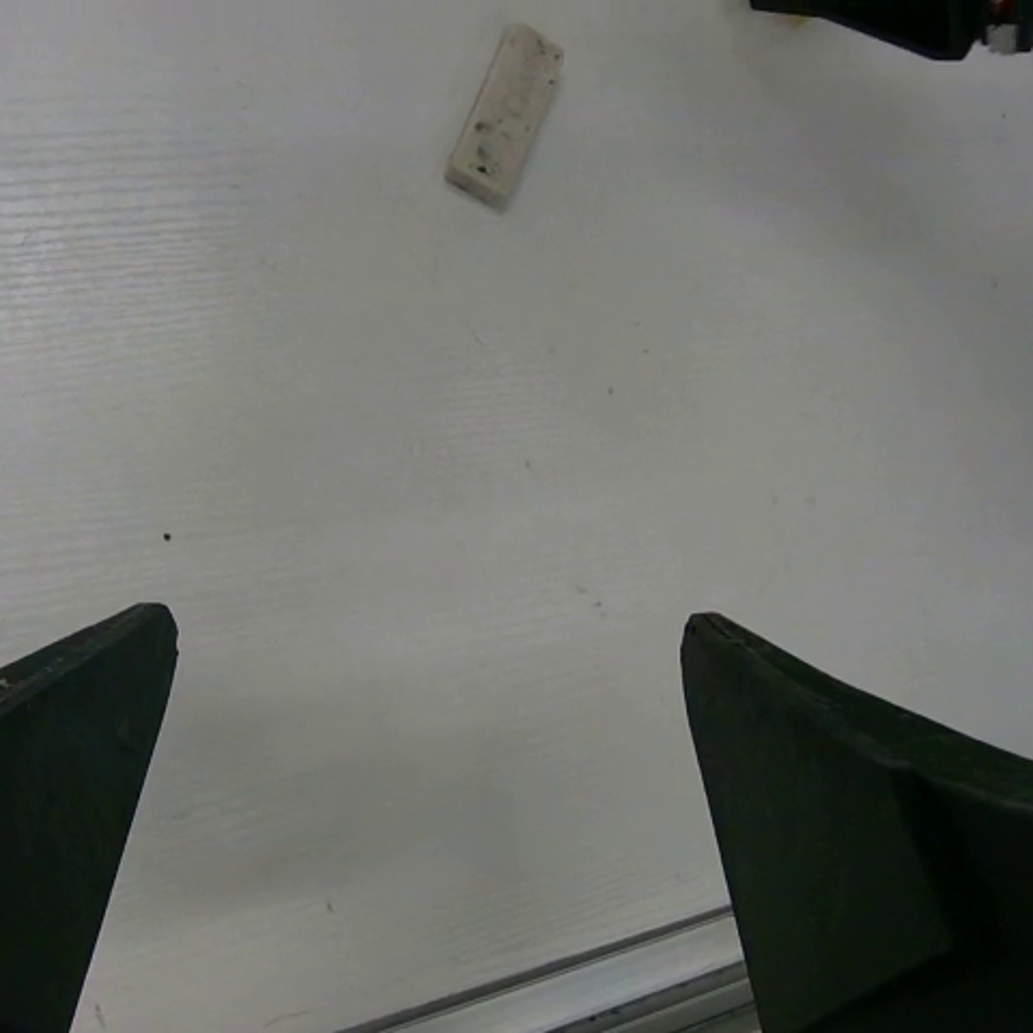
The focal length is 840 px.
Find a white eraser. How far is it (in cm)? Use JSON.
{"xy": [489, 156], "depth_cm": 26.2}
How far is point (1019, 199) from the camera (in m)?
0.341
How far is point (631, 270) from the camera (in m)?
0.289
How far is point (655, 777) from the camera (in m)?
0.298
